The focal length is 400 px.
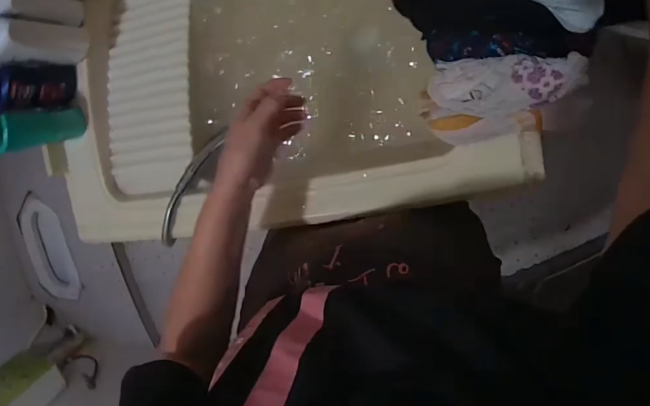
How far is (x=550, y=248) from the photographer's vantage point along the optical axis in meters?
1.29

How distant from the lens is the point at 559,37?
1.395ft

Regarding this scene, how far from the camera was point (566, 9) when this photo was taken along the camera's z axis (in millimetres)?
371

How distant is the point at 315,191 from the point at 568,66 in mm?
384

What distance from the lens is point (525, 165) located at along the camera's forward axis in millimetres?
507

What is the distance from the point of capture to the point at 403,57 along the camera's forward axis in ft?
1.94

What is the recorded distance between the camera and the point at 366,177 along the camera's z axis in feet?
1.85

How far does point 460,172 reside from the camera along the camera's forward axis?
53.5 cm

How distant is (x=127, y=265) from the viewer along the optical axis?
1.49 metres

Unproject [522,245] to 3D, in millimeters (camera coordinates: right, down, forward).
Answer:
(697, 172, 1320)

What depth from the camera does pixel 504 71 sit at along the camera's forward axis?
0.42m

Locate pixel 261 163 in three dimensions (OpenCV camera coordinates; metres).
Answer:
(-0.070, -0.041, 0.439)

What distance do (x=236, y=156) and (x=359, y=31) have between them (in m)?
0.33

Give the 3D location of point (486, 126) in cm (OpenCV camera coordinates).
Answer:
(21.0, -9.8, 48.7)
